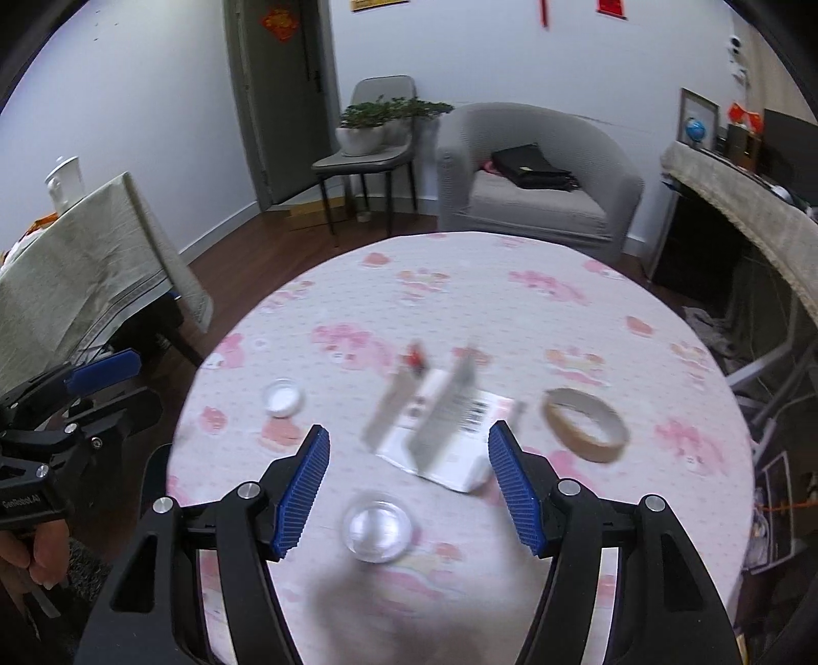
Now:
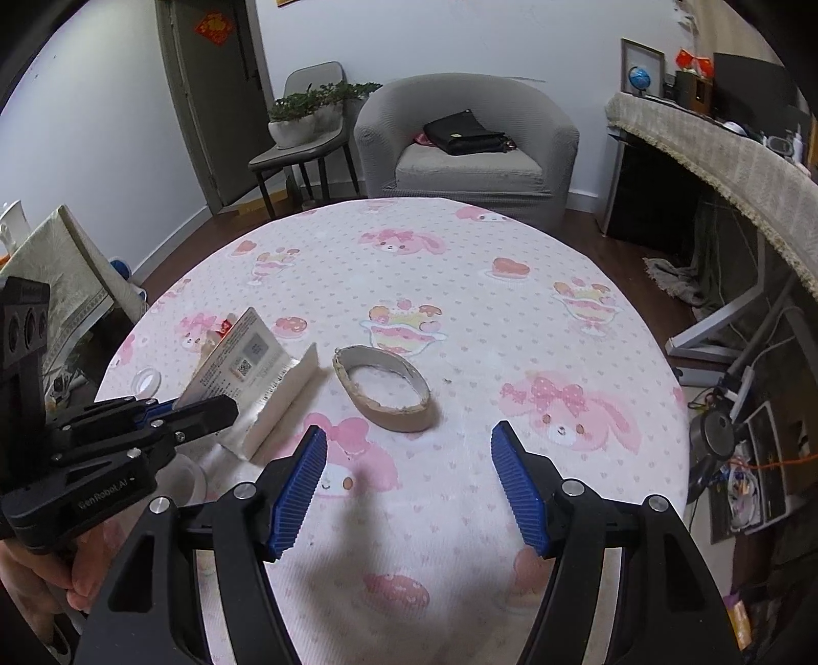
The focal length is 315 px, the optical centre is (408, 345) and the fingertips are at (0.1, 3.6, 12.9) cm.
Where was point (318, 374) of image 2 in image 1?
[516, 409]
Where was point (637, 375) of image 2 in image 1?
[726, 422]
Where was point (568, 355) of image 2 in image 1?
[687, 404]
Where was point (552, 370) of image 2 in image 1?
[680, 415]
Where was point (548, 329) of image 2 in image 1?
[673, 383]
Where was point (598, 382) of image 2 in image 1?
[705, 426]
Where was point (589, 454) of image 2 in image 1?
[704, 478]
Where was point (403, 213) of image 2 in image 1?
[538, 256]
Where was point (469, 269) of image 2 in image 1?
[612, 324]
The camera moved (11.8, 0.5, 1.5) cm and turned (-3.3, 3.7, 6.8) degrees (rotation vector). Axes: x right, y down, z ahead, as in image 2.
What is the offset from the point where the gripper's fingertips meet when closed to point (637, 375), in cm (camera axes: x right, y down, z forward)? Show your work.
Match in image 1: (726, 422)
Lens distortion: too large to triangulate
Depth ≈ 15.8 cm
Right of the camera ≈ 14.4 cm
Down from the camera ≈ 1.8 cm
From the fingertips = (right, down, depth) - fingertips = (14.4, 1.8, 15.8) - (0.1, 3.6, 12.9) = (14.3, -1.8, 2.9) cm
Between the fingers? no
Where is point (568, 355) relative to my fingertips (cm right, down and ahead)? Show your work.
Match in image 1: (687, 404)
Lens distortion: too large to triangulate
Depth ≈ 17.5 cm
Right of the camera ≈ 9.8 cm
Down from the camera ≈ 0.6 cm
From the fingertips = (right, down, depth) - fingertips = (9.8, 0.6, 17.5) - (0.1, 3.6, 12.9) = (9.7, -3.0, 4.6) cm
Between the fingers? no
